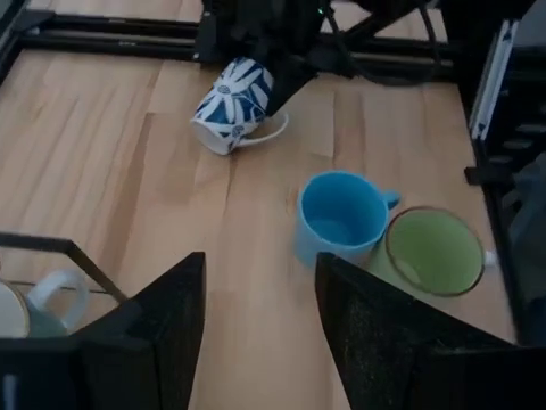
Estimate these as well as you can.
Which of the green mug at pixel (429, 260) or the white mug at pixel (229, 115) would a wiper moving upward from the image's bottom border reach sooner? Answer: the green mug
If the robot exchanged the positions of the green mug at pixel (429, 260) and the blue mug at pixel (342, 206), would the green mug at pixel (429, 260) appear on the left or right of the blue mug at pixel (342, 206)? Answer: left
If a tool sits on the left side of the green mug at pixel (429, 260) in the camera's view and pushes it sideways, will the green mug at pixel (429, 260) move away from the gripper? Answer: yes
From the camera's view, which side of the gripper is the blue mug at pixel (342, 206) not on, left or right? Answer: left
